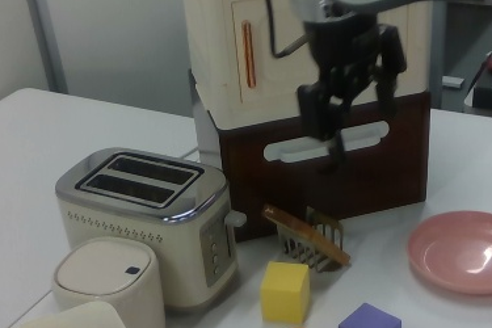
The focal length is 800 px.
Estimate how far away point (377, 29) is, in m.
0.81
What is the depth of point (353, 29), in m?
0.78
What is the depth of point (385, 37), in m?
0.87
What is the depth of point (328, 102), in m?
0.85
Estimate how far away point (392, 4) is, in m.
0.64
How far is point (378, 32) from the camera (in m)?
0.81
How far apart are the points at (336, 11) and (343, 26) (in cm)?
3.1
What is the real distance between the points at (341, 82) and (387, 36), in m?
0.08
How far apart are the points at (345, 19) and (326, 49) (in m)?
0.04
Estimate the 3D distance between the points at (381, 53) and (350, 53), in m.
0.11
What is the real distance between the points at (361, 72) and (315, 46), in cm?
6.8
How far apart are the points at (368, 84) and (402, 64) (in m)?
0.06
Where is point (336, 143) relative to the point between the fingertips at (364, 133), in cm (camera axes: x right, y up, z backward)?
-3.6, -1.4, 4.1
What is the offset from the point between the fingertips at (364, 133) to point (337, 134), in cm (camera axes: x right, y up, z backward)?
-3.6, -0.5, 5.4
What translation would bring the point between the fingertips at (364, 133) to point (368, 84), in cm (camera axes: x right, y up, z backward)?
-0.2, 4.9, 4.2
